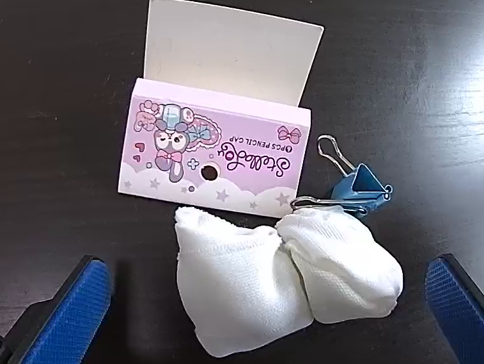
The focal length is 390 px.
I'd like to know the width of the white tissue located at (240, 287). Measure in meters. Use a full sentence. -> A gripper closing on the white tissue located at (240, 287) needs an opening of about 0.032 m.
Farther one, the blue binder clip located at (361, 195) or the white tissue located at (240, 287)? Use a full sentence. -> Checking the blue binder clip located at (361, 195) against the white tissue located at (240, 287), the farther from the camera turns out to be the blue binder clip.
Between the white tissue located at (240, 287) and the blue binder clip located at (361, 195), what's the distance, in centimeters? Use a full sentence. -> The Euclidean distance from the white tissue located at (240, 287) to the blue binder clip located at (361, 195) measures 5.4 cm.
